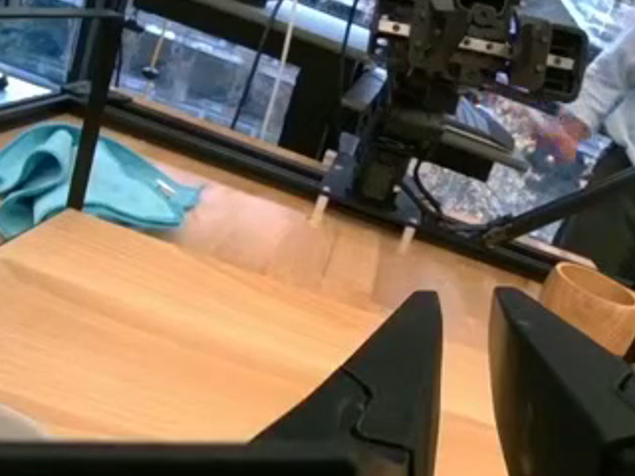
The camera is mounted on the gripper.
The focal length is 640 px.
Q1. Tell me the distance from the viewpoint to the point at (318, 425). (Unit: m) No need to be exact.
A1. 0.06 m

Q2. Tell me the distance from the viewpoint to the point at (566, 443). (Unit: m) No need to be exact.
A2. 0.07 m

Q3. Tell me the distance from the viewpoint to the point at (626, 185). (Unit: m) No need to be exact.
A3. 0.71 m

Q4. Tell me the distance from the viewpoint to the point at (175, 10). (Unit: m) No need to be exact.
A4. 1.12 m

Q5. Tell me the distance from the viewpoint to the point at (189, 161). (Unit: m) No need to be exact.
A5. 0.76 m

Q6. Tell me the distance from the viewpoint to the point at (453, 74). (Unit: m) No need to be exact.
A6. 0.55 m

